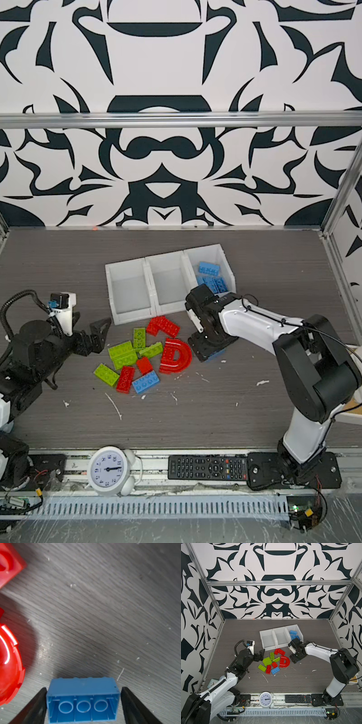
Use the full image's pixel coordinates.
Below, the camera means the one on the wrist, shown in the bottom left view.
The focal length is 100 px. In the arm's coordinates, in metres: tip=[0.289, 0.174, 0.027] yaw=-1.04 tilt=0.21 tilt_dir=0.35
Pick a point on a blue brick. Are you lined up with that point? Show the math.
Blue brick: at (83, 699)
Going straight down, the gripper lands at: (84, 692)
Error right in the image ~ -0.002 m
Error up in the image ~ 0.005 m (measured parallel to the ground, though from here the point appears below the landing spot)
Image right, in the arm's axes = (cos(yaw), sin(yaw)) = (cos(-1.04), sin(-1.04)) = (0.506, -0.862)
Image up, in the arm's axes = (-sin(yaw), cos(yaw)) = (0.862, 0.506)
Move = error right * image right + error up * image up = -0.002 * (0.506, -0.862) + 0.005 * (0.862, 0.506) = (0.003, 0.004) m
New position = tip + move = (0.289, 0.174) + (0.003, 0.004) = (0.292, 0.178) m
Length of the move = sqrt(0.003**2 + 0.004**2) = 0.005 m
Lined up (within 0.02 m)? 0.005 < 0.02, so yes
